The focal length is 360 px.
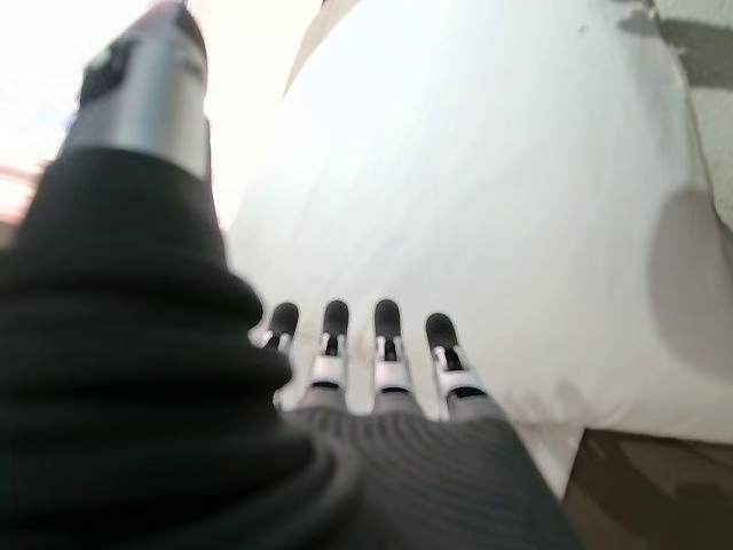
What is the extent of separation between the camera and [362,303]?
1.566 ft

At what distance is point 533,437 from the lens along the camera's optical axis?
0.42m

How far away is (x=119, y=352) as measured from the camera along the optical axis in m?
0.05

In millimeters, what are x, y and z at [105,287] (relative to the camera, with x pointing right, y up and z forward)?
(-33, -5, 51)

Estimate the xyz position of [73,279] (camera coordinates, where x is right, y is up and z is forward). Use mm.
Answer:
(-37, -4, 51)

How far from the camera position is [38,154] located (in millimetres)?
1996

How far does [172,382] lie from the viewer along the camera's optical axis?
51mm

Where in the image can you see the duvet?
[494,173]

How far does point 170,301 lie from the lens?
5.6 cm

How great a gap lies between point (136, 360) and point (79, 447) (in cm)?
1.1

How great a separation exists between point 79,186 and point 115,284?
0.02 m

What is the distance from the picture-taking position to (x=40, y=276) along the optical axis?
0.169ft

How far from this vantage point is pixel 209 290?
60 millimetres
